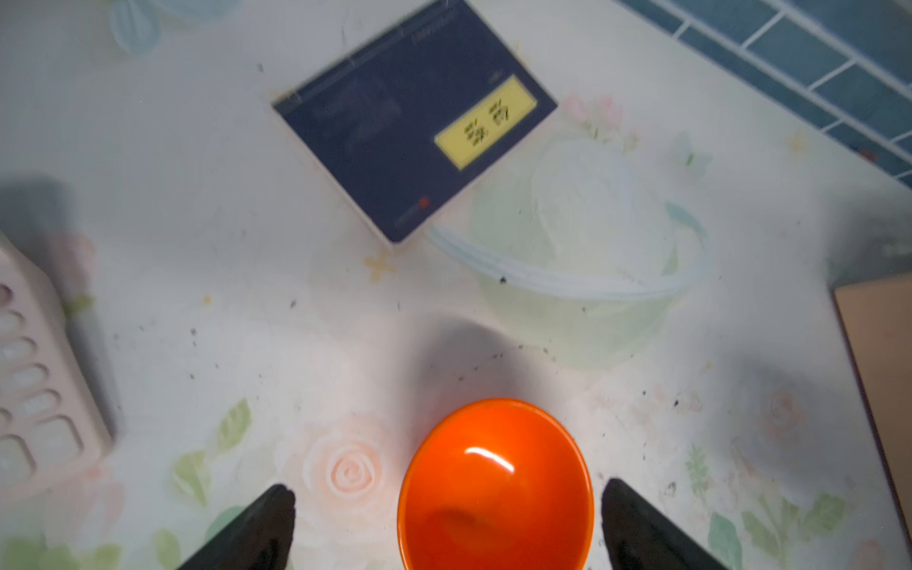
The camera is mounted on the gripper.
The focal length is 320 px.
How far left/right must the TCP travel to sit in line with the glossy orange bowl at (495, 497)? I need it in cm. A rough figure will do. 3 cm right
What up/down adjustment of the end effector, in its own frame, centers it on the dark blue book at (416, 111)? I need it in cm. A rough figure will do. 10 cm up
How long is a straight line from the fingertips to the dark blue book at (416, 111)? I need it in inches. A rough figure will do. 9 in
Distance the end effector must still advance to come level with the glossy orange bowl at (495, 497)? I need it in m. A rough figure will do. 0.07 m
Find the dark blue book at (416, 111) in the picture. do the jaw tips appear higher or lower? lower
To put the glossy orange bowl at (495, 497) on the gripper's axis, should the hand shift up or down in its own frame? down
